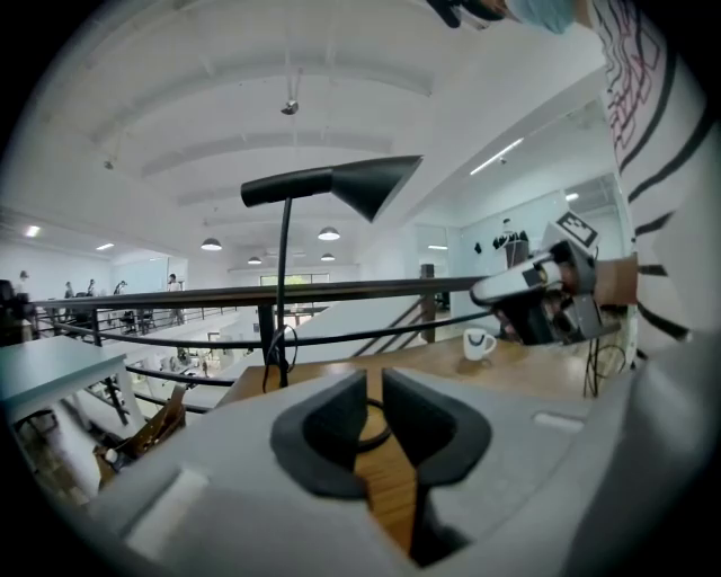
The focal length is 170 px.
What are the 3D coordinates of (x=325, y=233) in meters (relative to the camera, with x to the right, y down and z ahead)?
(-1.099, -1.339, 4.198)

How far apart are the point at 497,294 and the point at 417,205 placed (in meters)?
3.063

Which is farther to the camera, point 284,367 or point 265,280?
point 265,280

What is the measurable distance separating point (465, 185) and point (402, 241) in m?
2.267

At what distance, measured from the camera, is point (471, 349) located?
1.706ft

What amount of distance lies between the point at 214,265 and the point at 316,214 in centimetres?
416.2

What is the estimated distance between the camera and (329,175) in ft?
0.817

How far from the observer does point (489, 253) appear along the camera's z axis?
340.3 cm

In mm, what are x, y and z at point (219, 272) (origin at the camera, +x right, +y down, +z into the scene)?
(-5514, -505, 5121)

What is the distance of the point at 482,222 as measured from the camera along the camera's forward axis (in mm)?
3447

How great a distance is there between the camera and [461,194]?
3.801 meters

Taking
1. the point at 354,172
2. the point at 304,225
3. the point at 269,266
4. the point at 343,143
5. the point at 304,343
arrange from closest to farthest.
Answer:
the point at 354,172 < the point at 304,343 < the point at 343,143 < the point at 304,225 < the point at 269,266

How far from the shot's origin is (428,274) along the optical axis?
2.630m

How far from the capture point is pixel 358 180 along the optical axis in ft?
0.794

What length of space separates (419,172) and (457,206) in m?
2.207

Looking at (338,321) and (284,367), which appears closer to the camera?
(284,367)

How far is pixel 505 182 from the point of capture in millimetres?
2584
